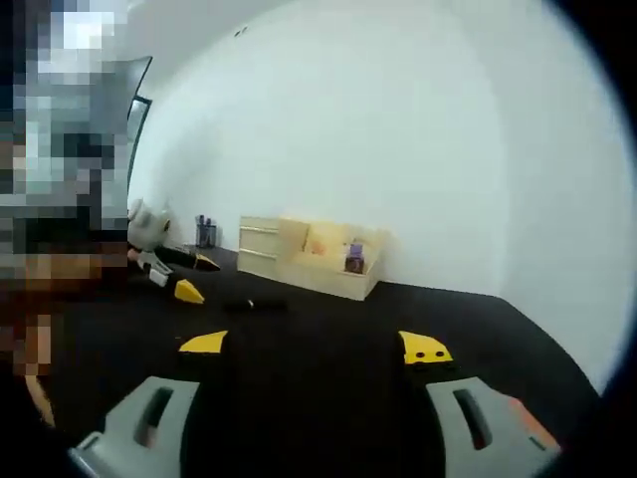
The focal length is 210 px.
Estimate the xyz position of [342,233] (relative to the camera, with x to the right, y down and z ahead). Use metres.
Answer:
(0.068, -0.011, 0.543)

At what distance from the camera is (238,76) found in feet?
2.821

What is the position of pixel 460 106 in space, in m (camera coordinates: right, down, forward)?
(0.455, -0.417, 0.450)

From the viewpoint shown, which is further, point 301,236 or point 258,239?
point 301,236

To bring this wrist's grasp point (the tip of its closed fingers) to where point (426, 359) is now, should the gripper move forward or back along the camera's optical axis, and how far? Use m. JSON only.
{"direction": "back", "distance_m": 0.055}

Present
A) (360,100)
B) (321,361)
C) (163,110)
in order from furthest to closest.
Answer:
(163,110) → (360,100) → (321,361)

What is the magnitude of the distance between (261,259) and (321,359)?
13.72 inches

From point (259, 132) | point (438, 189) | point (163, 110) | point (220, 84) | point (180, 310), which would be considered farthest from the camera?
point (163, 110)

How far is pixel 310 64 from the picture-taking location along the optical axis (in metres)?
0.673

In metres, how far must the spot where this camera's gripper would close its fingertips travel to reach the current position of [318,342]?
0.129

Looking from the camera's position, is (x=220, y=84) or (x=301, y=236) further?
(x=220, y=84)

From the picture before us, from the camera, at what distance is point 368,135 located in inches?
23.14

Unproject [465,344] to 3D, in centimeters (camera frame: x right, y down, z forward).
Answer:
(20.7, 14.8, 21.1)

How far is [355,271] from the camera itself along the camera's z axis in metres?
0.433

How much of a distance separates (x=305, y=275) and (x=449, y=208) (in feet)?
1.405

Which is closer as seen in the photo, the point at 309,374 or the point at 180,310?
the point at 309,374

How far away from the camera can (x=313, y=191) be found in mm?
672

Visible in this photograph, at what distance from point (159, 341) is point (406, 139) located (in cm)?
70.9

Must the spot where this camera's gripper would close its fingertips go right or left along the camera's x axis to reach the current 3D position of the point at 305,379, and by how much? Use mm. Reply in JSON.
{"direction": "left", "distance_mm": 22}

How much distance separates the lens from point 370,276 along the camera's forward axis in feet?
1.402

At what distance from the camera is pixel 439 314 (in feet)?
1.086

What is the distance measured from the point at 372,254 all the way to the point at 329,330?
26.8 cm

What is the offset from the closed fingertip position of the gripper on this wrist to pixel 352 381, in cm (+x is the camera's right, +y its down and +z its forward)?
(2.2, 7.9, 3.3)

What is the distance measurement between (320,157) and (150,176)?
5.160ft

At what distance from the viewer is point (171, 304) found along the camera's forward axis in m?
0.263

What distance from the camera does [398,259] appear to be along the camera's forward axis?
0.566m

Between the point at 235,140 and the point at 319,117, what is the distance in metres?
0.420
